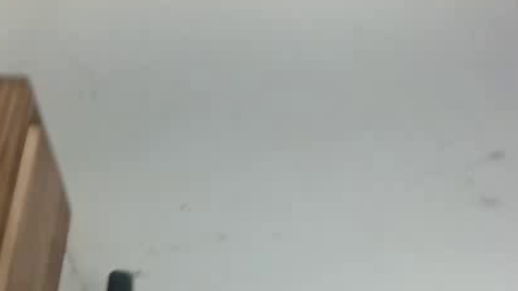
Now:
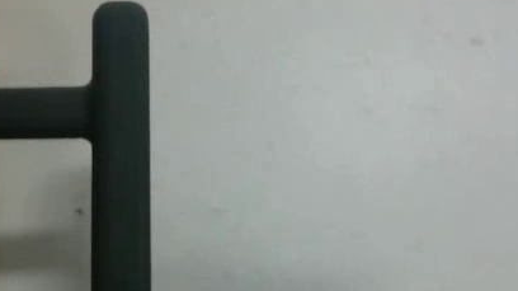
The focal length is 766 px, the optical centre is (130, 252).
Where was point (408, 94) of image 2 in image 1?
out of view
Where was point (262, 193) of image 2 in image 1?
out of view
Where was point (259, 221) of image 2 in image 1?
out of view
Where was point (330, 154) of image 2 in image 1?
out of view
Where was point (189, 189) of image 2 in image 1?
out of view
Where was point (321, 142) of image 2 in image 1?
out of view
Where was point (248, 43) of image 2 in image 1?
out of view
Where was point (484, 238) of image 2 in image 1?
out of view
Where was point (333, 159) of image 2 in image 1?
out of view
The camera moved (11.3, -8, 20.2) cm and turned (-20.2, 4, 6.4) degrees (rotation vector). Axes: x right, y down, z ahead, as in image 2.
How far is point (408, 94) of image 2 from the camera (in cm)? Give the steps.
Match in image 1: out of view, so can't triangulate
Depth ≈ 26.4 cm
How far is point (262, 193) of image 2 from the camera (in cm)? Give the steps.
Match in image 1: out of view, so can't triangulate
Depth ≈ 26.2 cm
